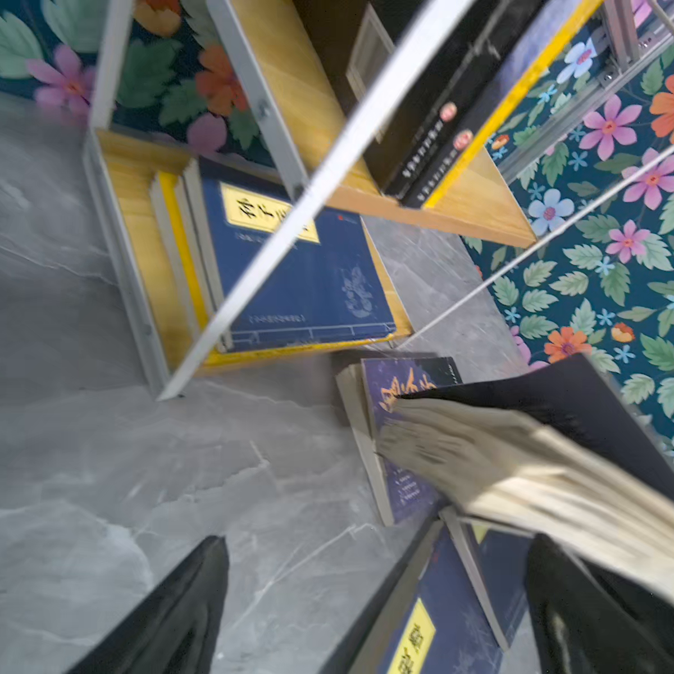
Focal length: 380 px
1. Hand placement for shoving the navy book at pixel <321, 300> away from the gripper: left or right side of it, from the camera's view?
right
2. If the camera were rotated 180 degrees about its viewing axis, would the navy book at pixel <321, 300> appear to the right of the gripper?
yes
